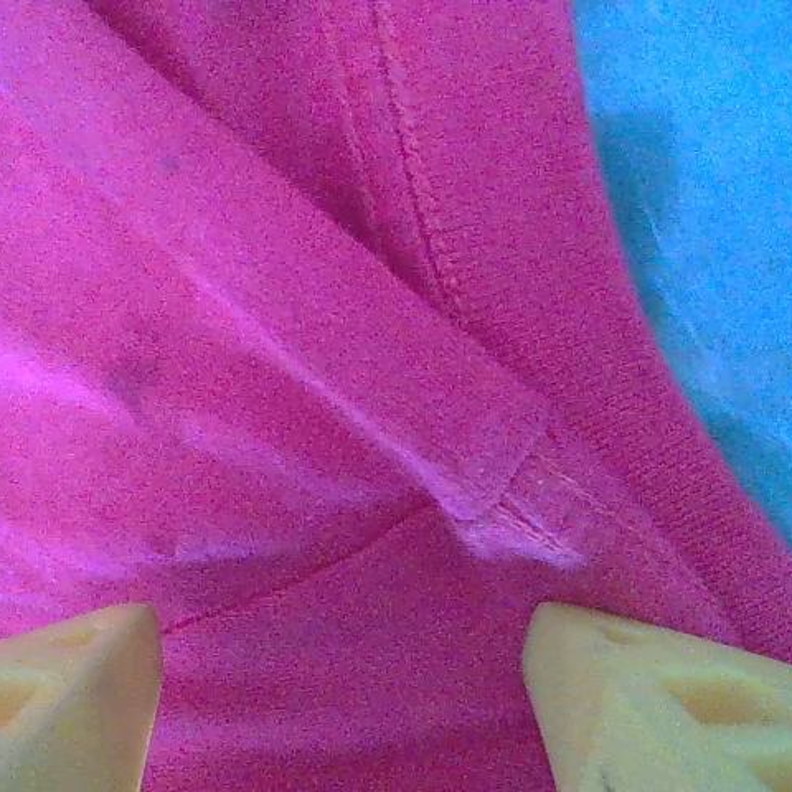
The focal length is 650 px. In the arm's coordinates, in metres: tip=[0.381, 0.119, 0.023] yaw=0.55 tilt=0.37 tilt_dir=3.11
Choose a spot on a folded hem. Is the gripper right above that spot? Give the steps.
Folded hem: pixel (471, 447)
Spot straight below the gripper: (357, 615)
Error right in the image ≈ 0.016 m
Error up in the image ≈ 0.029 m
Image right, in the arm's axes = (cos(yaw), sin(yaw)) = (cos(0.55), sin(0.55)) = (0.853, 0.523)
Image up, in the arm's axes = (-sin(yaw), cos(yaw)) = (-0.523, 0.853)
Move = error right × image right + error up × image up = 0.016 × (0.853, 0.523) + 0.029 × (-0.523, 0.853) = (-0.002, 0.033) m
Target = tip + move = (0.381, 0.119) + (-0.002, 0.033) = (0.379, 0.152) m
Length of the move = √((-0.002)² + 0.033²) = 0.033 m
Lined up (within 0.02 m)? 0.033 ≥ 0.02, so no
